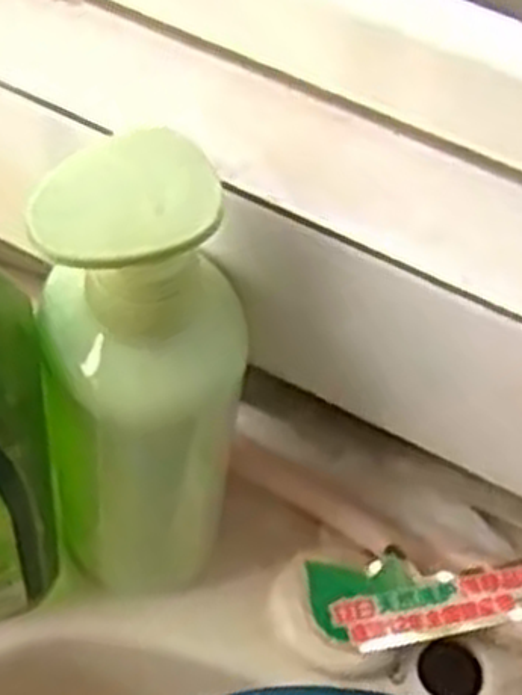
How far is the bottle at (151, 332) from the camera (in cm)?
45.6
